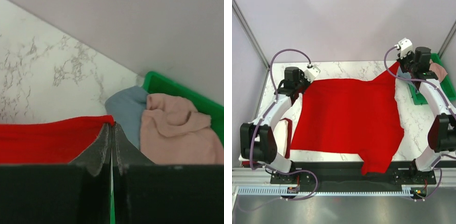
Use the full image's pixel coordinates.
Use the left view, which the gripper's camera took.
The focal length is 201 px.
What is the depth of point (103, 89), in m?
0.471
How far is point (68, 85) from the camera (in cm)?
44.4
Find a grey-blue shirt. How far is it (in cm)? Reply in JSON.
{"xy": [127, 106], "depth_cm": 38.2}
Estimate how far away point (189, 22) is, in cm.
35.5
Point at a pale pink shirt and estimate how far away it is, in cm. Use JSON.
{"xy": [177, 131], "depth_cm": 43.3}
